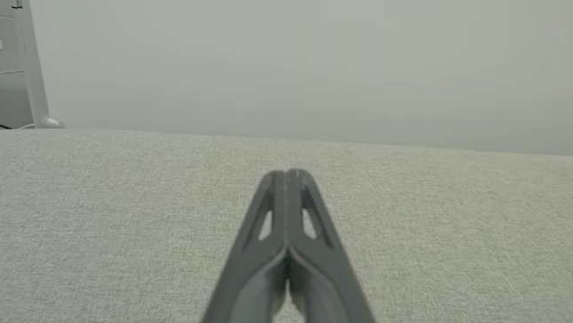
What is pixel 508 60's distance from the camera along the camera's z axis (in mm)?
654

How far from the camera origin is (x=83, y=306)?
9.86 inches

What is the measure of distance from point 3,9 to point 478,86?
2.239 meters

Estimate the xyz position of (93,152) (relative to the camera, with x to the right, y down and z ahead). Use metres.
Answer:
(-0.186, -0.009, 0.405)

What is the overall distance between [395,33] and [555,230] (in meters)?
0.369

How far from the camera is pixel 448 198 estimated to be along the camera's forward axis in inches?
15.17

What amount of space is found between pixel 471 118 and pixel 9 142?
0.649 m

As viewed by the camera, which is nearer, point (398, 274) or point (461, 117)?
point (398, 274)

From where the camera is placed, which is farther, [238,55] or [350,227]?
[238,55]

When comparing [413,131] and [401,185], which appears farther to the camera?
[413,131]

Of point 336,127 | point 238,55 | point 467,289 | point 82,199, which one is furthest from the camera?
point 336,127

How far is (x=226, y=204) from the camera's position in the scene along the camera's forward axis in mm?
345

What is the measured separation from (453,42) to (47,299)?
60.8 centimetres

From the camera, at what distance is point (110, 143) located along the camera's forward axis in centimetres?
42.9

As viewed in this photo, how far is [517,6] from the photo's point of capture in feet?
2.008

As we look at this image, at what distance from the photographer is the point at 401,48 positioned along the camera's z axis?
0.642m

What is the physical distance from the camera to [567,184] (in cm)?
43.7

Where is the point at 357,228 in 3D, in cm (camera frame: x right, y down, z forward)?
(5.5, 5.1, 33.5)

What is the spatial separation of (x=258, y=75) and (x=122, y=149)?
298 millimetres

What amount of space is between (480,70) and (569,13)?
5.53 inches

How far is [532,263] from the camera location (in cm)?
31.9

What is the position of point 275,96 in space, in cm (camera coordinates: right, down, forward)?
(-1.8, -10.4, 68.0)

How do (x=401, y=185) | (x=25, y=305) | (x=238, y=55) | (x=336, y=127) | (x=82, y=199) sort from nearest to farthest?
(x=25, y=305) → (x=82, y=199) → (x=401, y=185) → (x=238, y=55) → (x=336, y=127)
